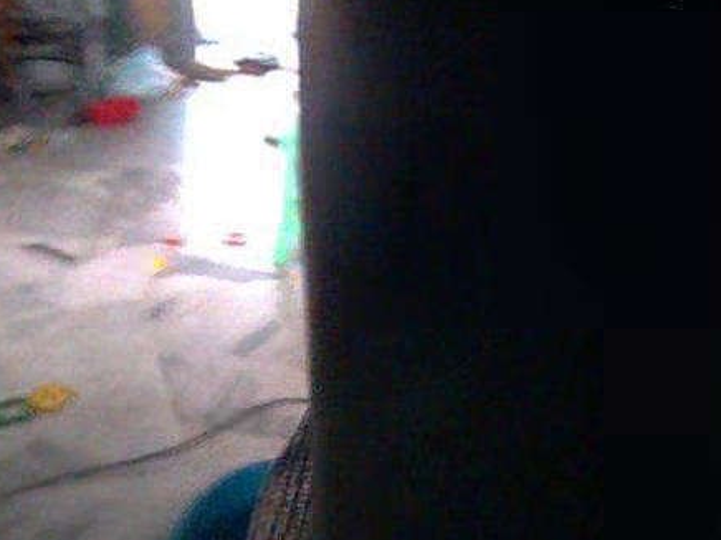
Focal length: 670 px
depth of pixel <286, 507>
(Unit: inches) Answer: 2.8 inches
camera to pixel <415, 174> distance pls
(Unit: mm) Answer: 48 millimetres
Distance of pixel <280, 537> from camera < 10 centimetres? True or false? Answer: True
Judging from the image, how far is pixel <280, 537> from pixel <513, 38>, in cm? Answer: 5.3 centimetres
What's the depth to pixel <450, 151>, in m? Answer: 0.047 metres
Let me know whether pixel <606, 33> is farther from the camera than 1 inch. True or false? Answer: True
